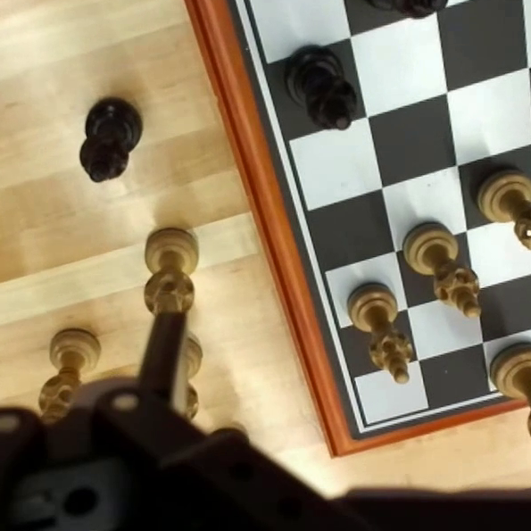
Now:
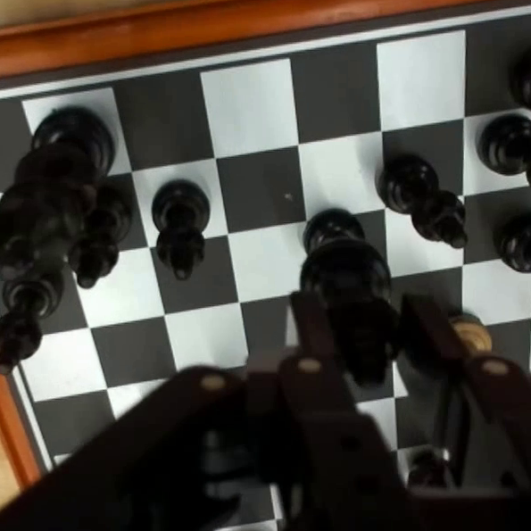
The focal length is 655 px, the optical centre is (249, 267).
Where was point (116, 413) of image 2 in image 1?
[391, 217]
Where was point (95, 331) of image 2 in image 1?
[372, 121]
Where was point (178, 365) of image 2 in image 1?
[457, 153]
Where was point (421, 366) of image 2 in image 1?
on the gripper
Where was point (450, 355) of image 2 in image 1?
on the gripper
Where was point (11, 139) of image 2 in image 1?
out of view
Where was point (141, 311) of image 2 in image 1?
[422, 91]
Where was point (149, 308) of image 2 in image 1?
[431, 86]
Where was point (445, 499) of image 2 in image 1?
on the gripper
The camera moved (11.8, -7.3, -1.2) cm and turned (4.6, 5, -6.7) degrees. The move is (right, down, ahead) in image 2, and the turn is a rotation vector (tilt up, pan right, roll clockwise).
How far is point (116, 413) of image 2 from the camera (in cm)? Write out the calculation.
Same point in image 1: (391, 217)
Lens distortion: small
Without the rotation = (391, 217) rotated by (-4.6, -5, 6.7) degrees = (334, 283)
Shift in x = 334 − 116 = 218 px
Pixels from centre = 334 − 249 = 85 px
Depth = (focal length × move right − pixels from centre × move ahead) ÷ shift = (655 × 11.8 − 85 × (-1.2)) ÷ 218 = (7729 − (-102)) ÷ 218 = 7831 ÷ 218 = 35.9 cm
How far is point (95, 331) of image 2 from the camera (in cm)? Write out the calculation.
Same point in image 1: (372, 121)
Lens distortion: small
Without the rotation = (372, 121) rotated by (-4.6, -5, 6.7) degrees = (325, 188)
Shift in x = 325 − 95 = 230 px
Pixels from centre = 325 − 249 = 76 px
Depth = (focal length × move right − pixels from centre × move ahead) ÷ shift = (655 × 11.8 − 76 × (-1.2)) ÷ 230 = (7729 − (-91.2)) ÷ 230 = 7820.2 ÷ 230 = 34.0 cm
